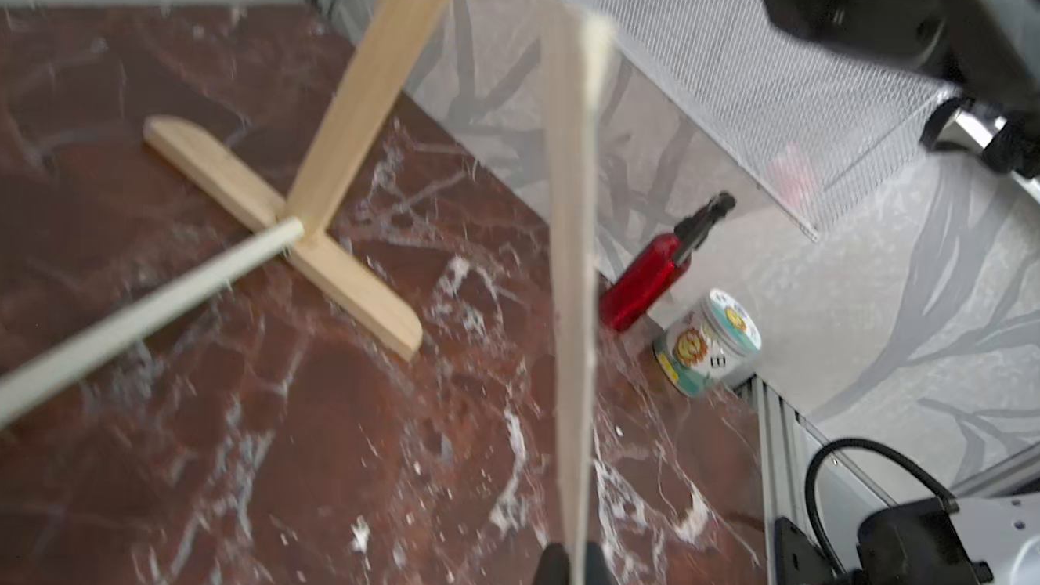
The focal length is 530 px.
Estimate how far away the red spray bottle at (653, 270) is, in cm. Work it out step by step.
Actual size ≈ 18.7 cm
Edges: (602, 322), (730, 194)
Size in pixels = √((730 − 602)² + (322 − 194)²) = 181 px
Distance from the camera = focal length × actual size ÷ size in pixels = 530 × 18.7 ÷ 181 = 54.8 cm
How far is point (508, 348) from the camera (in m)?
0.449
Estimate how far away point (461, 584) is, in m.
0.300
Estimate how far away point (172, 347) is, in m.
0.283
